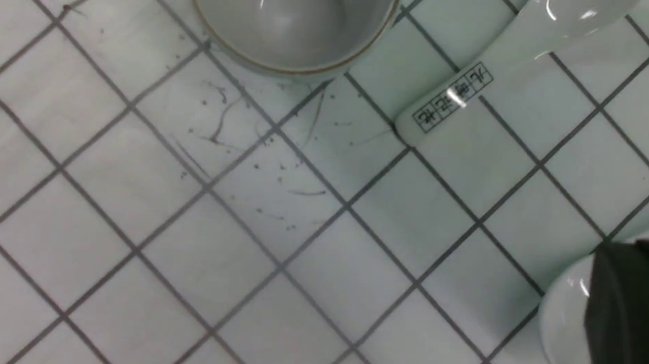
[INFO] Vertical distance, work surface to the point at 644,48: 0.0cm
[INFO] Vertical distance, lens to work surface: 29.3cm
